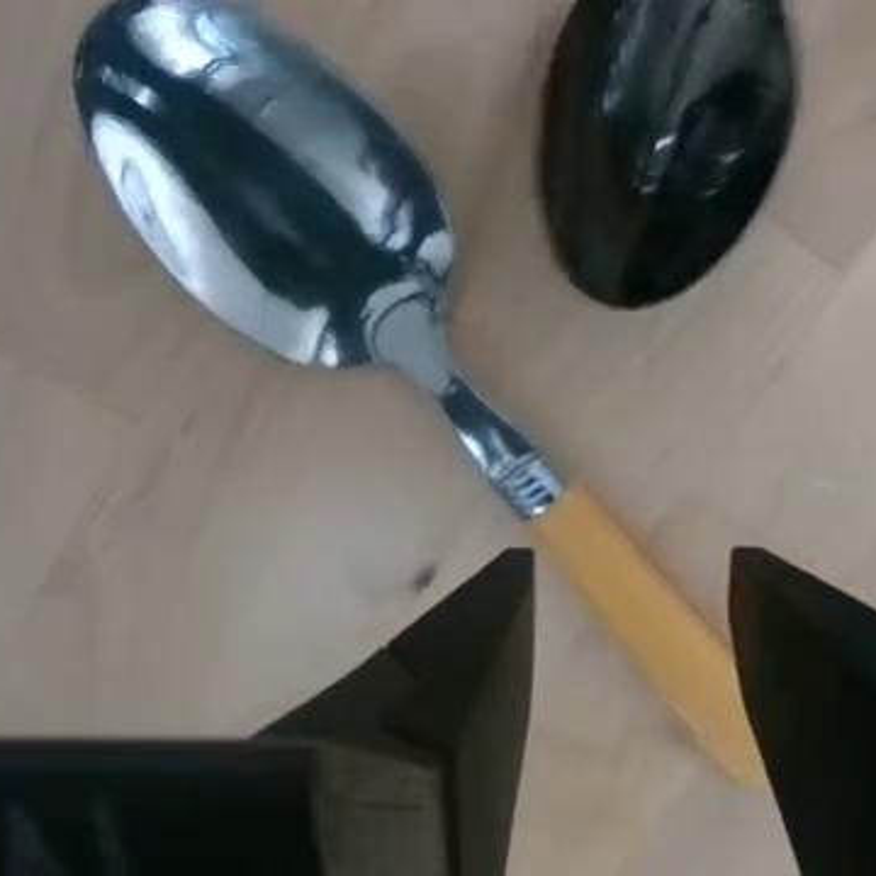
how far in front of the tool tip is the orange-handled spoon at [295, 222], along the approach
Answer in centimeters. 2.0 cm along the approach axis.
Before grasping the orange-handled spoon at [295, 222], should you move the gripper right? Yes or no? no
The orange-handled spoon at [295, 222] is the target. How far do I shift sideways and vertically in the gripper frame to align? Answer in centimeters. Shift 4.7 cm to the left and 4.6 cm up.
